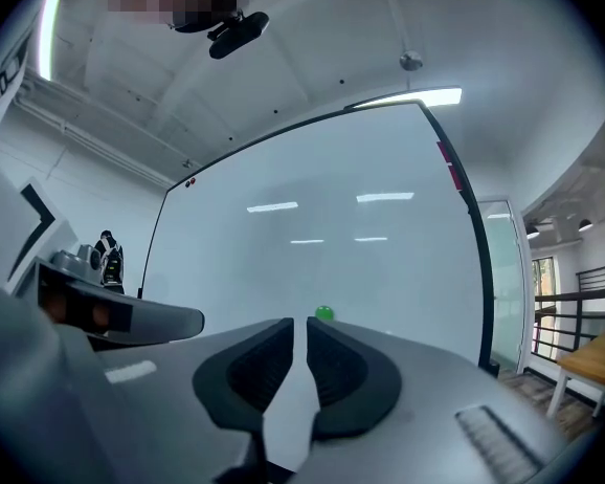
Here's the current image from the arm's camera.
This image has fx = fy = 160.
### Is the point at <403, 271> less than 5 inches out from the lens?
no

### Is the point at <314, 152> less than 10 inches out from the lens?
no

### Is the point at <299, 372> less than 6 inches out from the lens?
no

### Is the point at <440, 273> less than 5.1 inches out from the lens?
no

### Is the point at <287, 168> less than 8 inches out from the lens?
no

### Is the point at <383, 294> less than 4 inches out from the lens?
no

